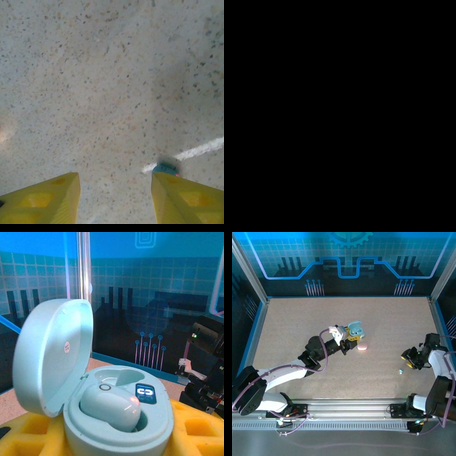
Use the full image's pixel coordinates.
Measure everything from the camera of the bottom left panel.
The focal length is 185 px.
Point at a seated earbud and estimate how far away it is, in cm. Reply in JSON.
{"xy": [109, 406], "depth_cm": 5.5}
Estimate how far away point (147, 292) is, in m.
0.664
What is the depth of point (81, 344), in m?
0.096
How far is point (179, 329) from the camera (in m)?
0.642
